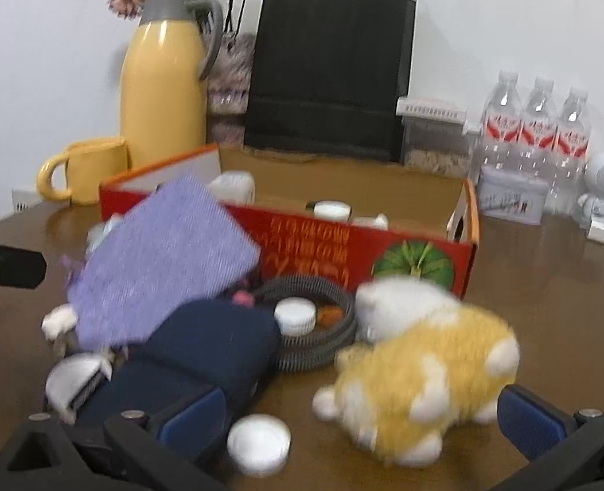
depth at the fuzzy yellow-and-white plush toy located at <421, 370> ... 0.178 m
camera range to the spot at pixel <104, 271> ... 0.301 m
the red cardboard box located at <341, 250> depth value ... 0.305 m
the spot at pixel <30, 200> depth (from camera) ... 1.166 m
